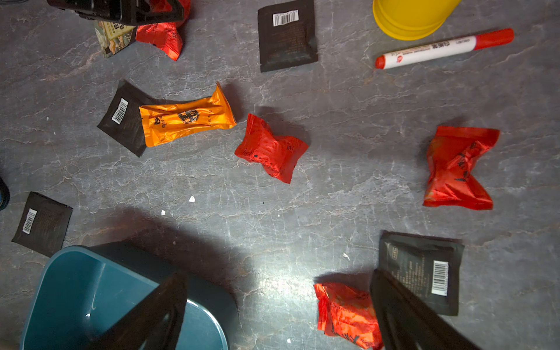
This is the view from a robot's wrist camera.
Q: Is there more horizontal room between the red foil pouch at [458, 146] and the left edge of the photo than between it and the right edge?
a. yes b. no
A: a
Q: Trimming the picture strip by strip from its bottom, does the red foil pouch survive longer than the black packet at [421, 260]?
a. no b. yes
A: b
